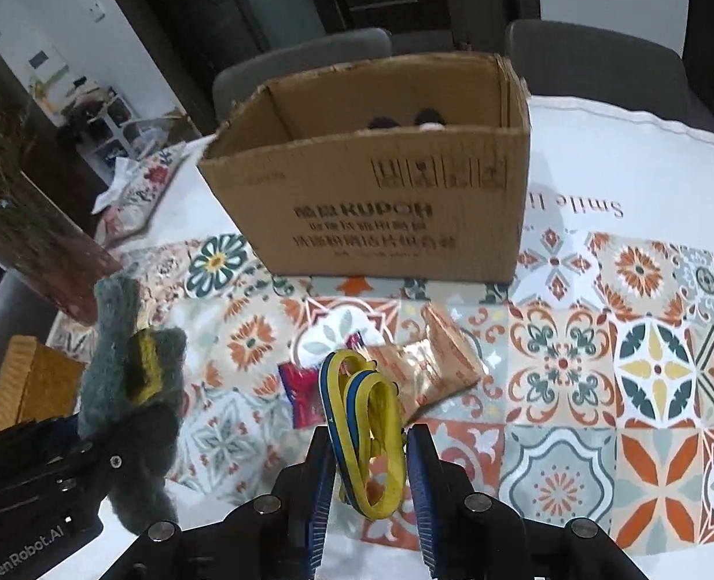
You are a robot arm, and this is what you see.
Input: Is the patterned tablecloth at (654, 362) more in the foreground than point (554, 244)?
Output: Yes
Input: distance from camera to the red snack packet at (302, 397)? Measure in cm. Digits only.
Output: 26.4
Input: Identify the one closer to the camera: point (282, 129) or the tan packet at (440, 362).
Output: tan packet at (440, 362)
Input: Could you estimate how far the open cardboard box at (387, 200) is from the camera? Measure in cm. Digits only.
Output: 23.9
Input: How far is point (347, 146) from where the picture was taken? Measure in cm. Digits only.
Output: 20.6
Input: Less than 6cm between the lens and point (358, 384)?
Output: No
